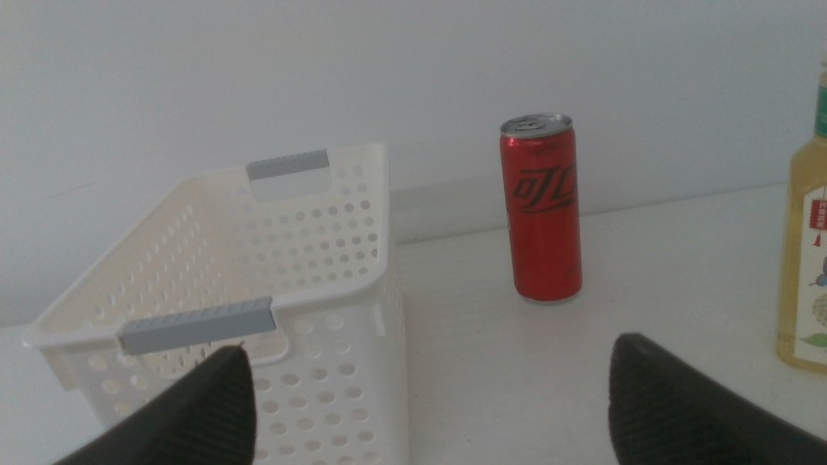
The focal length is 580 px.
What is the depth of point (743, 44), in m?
0.576
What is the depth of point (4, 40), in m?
0.561
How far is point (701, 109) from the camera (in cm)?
60.4
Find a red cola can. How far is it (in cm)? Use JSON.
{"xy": [538, 155], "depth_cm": 43.4}
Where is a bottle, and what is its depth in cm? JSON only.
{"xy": [803, 299], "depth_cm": 35.5}
